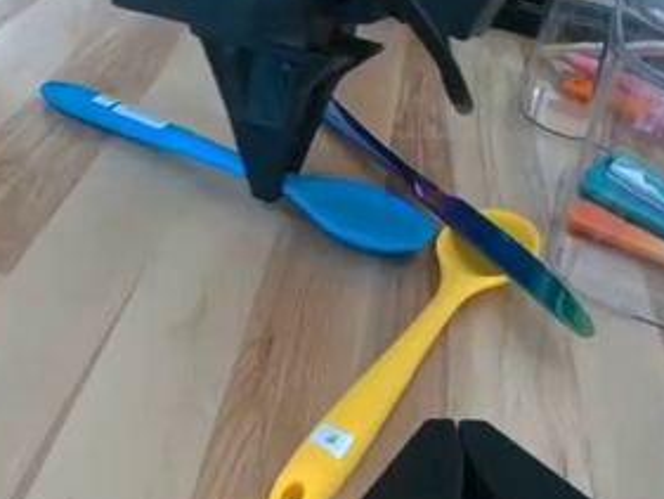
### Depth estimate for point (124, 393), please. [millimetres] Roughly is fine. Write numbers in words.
two hundred fifty-two millimetres

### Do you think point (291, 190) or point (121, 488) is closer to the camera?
point (121, 488)

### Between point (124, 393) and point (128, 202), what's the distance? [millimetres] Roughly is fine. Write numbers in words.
one hundred nine millimetres

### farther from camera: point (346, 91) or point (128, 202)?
point (346, 91)

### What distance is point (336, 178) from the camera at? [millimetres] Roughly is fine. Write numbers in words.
three hundred eighty-six millimetres

